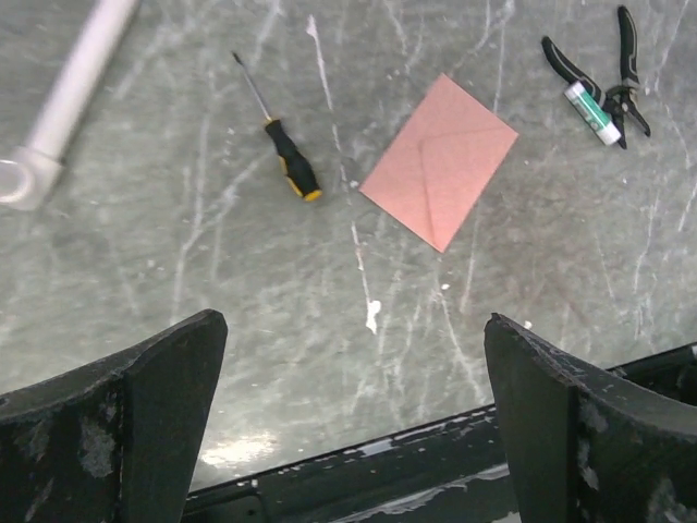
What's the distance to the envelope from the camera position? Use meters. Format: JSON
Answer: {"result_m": 0.496}
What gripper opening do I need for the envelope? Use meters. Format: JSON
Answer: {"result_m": 0.110}
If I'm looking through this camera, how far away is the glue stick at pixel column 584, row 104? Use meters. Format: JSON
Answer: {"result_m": 0.541}
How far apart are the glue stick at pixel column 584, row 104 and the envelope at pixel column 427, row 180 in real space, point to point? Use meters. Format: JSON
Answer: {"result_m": 0.215}
